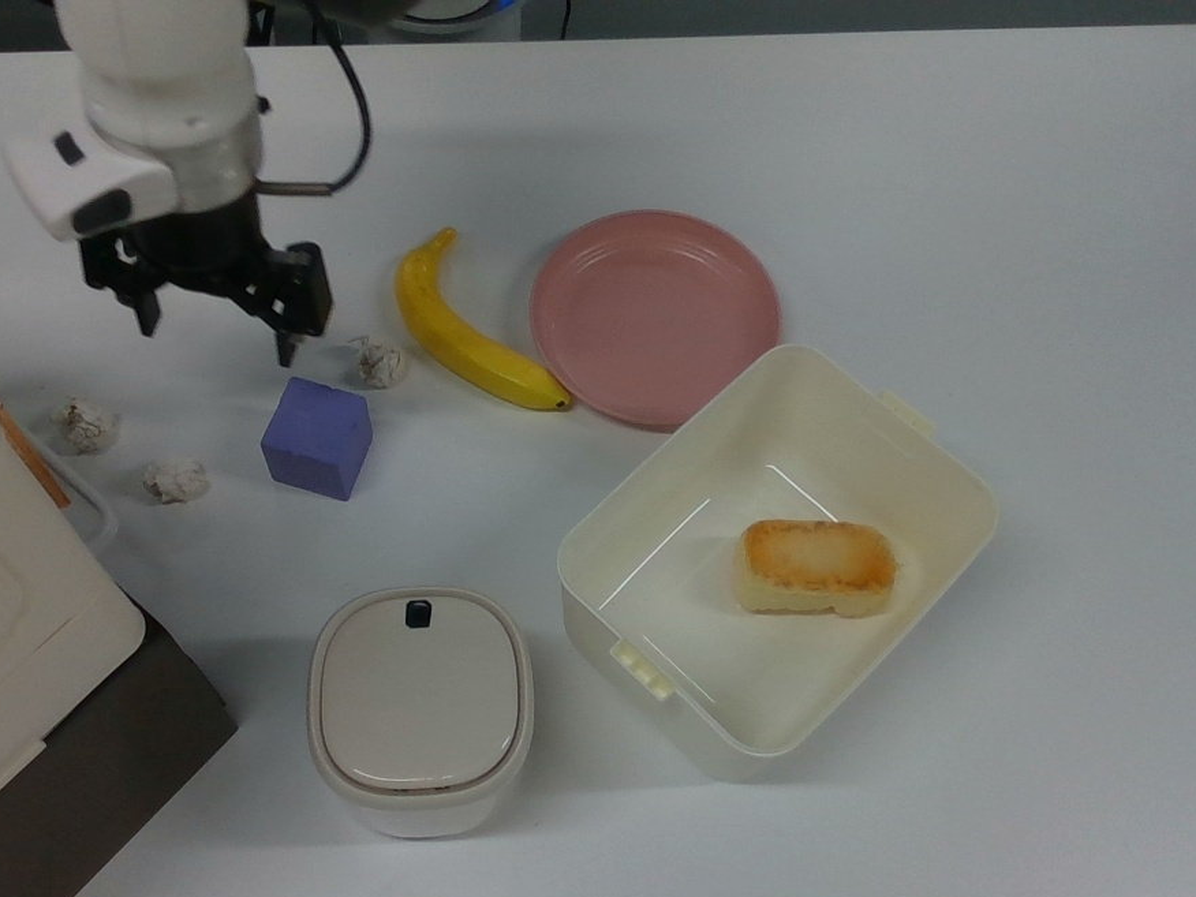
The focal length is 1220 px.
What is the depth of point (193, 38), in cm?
55.8
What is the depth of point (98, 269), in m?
0.753
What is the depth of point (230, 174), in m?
0.640
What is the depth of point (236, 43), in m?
0.584
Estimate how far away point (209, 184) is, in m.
0.637
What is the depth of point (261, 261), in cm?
72.7
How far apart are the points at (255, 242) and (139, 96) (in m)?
0.141
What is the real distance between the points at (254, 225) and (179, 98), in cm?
12.3
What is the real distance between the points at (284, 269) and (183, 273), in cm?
6.4
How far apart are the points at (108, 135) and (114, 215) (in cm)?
4.0
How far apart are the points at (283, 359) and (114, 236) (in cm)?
13.0
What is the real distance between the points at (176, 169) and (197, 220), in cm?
4.6
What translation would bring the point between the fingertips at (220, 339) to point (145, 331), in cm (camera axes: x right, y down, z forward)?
-4.7, -0.4, -1.2
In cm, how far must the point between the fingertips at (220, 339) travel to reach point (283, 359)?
4.9
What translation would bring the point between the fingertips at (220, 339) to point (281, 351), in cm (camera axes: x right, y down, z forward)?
4.5, 1.1, -2.1
